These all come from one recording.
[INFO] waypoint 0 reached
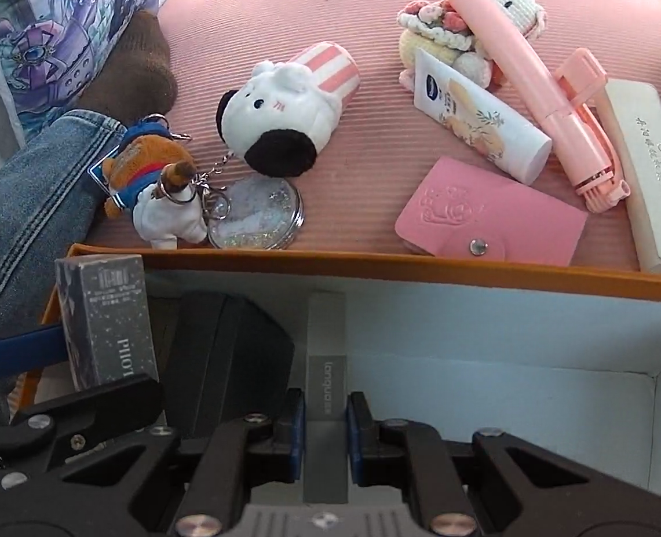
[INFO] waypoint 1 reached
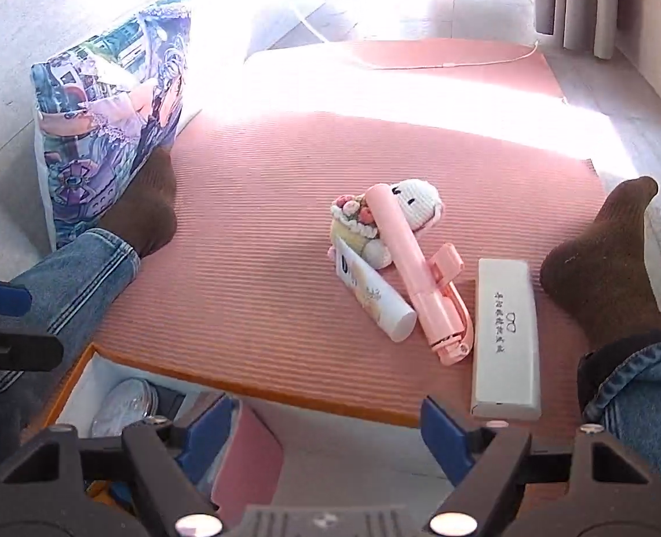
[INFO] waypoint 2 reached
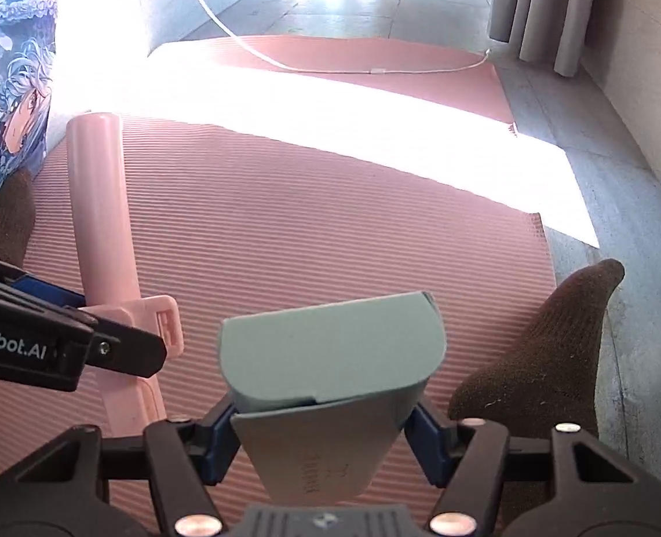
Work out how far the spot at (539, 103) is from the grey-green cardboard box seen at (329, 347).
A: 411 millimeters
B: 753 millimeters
B: 753 millimeters
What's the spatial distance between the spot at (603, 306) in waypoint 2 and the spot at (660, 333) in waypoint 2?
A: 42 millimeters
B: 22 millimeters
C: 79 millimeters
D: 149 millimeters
D: 149 millimeters
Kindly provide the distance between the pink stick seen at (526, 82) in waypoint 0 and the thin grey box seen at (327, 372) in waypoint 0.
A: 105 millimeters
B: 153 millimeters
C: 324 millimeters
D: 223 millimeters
D: 223 millimeters
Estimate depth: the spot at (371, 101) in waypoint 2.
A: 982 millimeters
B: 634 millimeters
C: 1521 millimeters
B: 634 millimeters
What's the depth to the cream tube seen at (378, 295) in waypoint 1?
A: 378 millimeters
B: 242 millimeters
A: 378 millimeters
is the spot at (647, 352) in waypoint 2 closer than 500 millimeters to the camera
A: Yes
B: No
A: Yes
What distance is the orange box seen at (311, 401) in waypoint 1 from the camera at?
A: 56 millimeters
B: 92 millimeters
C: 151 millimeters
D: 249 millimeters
D: 249 millimeters
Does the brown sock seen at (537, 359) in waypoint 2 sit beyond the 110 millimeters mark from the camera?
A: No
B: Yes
B: Yes
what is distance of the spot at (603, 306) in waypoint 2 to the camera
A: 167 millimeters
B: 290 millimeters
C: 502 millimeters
B: 290 millimeters
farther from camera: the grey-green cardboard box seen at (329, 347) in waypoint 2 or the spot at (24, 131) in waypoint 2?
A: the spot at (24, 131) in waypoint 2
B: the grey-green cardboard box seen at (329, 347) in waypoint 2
A: the spot at (24, 131) in waypoint 2
